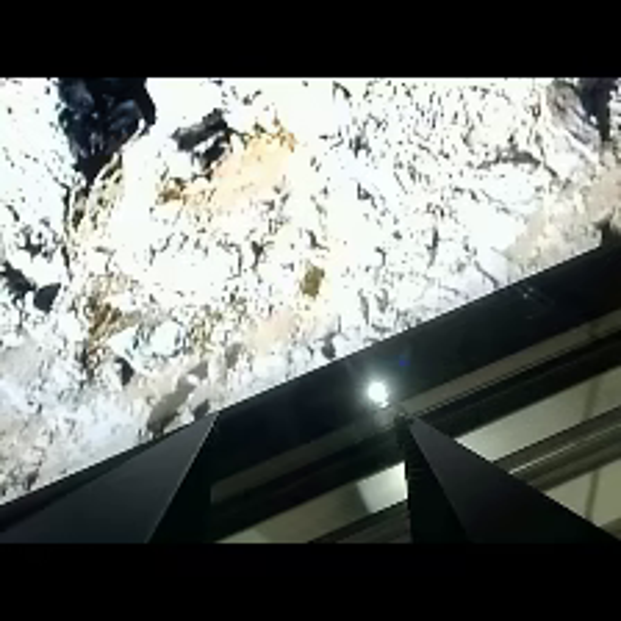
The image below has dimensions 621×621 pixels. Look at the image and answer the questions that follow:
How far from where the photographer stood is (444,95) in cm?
29.1

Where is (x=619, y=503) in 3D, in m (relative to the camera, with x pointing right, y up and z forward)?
(0.184, -0.101, 0.370)

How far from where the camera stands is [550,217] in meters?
0.312

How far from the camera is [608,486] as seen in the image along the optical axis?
366 mm

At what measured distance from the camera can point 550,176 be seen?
306 millimetres

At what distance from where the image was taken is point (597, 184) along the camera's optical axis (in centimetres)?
30.9

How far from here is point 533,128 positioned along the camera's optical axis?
29.9 centimetres

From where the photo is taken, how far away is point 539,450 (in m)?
0.355

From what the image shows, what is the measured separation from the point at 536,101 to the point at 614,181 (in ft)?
0.179

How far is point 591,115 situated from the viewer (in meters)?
0.299

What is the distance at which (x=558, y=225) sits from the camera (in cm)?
31.4

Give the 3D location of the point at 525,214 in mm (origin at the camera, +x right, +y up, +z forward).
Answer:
(110, 50, 311)

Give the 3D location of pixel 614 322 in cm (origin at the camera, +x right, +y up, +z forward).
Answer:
(16.2, -0.1, 33.3)
